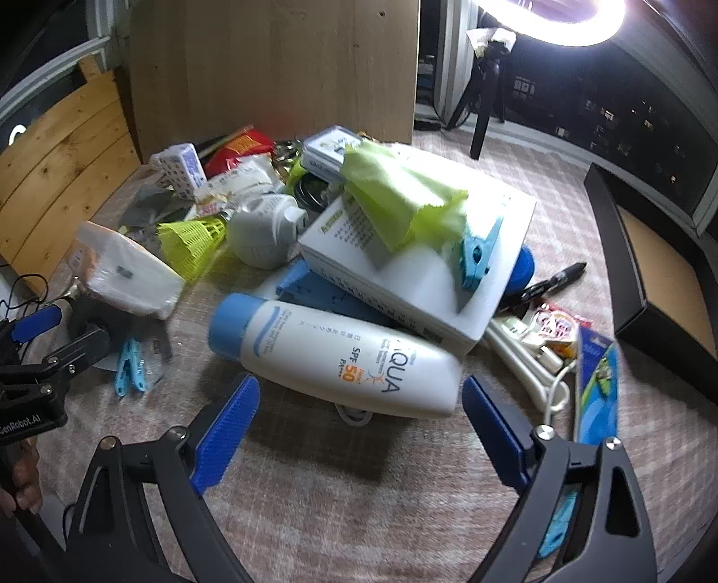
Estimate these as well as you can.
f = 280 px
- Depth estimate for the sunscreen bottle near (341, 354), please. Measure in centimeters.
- 12.9 centimeters
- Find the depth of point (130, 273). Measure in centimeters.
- 13.6 centimeters
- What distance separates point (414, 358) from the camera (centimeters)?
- 12.6 centimeters
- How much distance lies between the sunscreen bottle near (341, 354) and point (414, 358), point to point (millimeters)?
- 34 millimeters
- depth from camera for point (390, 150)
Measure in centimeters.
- 17.0 centimeters
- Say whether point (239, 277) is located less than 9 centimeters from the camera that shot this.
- no
